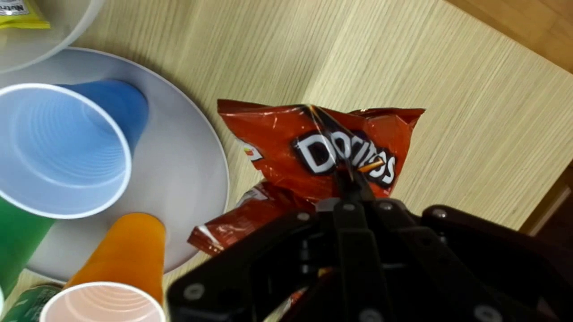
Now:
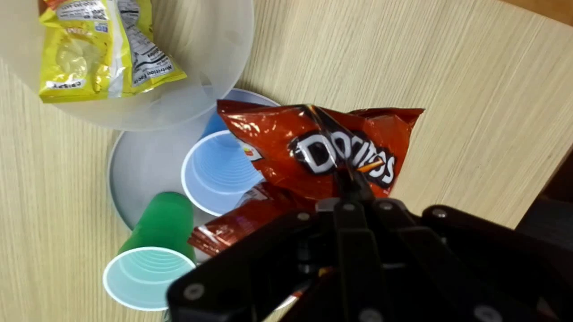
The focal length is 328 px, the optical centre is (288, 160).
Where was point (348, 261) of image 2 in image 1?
on the gripper
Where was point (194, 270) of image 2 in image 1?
on the gripper
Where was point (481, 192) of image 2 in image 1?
hidden
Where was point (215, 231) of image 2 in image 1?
moved
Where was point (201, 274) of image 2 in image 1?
on the gripper
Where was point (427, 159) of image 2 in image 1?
hidden
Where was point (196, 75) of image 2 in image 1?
[61, 28]
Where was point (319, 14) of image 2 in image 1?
out of view
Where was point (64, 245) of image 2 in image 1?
out of view
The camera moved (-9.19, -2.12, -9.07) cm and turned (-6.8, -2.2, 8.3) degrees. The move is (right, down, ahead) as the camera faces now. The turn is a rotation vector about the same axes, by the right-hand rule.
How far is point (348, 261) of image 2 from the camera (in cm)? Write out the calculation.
Match in image 1: it moves with the camera, so can't triangulate
Depth ≈ 9.0 cm
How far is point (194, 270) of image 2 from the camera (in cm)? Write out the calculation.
Match in image 1: it moves with the camera, so can't triangulate
Depth ≈ 9.4 cm
